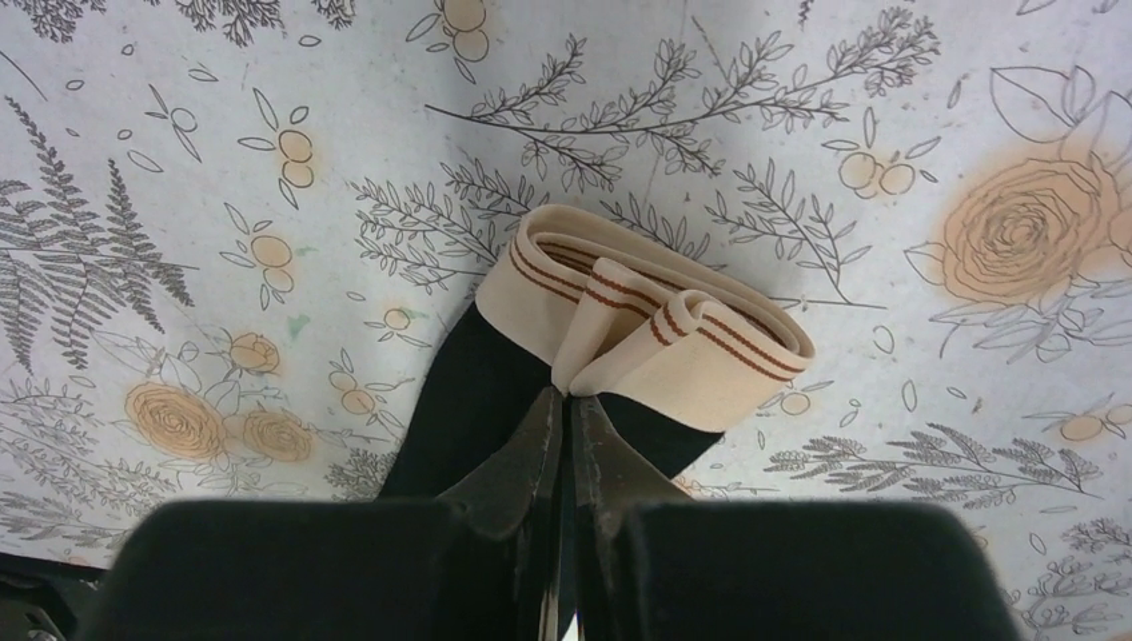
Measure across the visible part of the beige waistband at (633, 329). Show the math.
True span ≈ 8.2 cm
Edge pixels: (495, 264), (772, 394)
Span in the image = sqrt((772 - 495)^2 + (394 - 264)^2) = 306 px
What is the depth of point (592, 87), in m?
0.142
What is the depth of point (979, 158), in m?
0.141
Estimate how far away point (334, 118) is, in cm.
15.3
